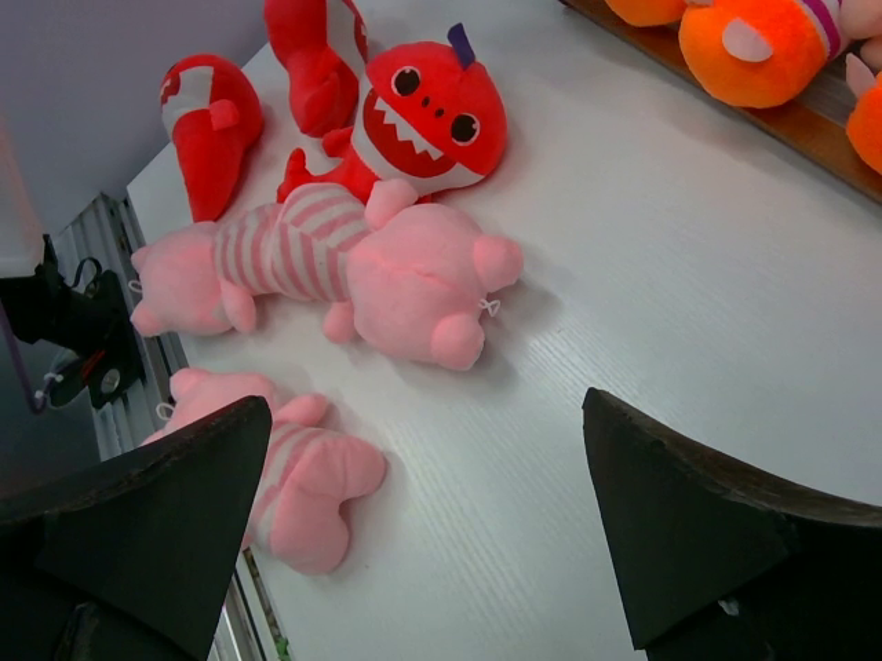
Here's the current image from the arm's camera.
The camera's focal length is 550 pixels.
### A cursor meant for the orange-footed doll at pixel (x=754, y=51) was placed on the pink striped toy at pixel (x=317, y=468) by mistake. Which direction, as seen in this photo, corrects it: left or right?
right

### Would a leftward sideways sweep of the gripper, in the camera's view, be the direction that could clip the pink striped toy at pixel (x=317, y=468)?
yes

